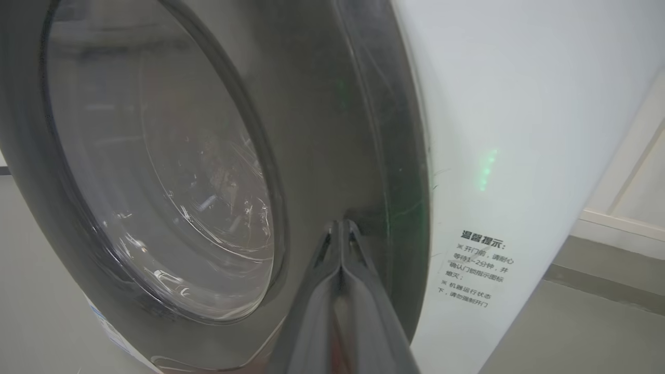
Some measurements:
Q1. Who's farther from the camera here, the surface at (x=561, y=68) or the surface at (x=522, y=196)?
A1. I'd go with the surface at (x=522, y=196).

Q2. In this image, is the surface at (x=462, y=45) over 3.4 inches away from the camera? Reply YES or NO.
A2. YES

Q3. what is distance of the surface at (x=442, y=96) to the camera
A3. It's 5.3 inches away.

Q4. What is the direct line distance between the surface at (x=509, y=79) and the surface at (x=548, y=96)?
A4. Straight line: 0.7 inches.

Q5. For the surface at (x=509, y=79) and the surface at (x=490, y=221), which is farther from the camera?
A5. The surface at (x=490, y=221) is more distant.

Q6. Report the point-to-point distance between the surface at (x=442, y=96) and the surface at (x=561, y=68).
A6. About 1.9 inches.

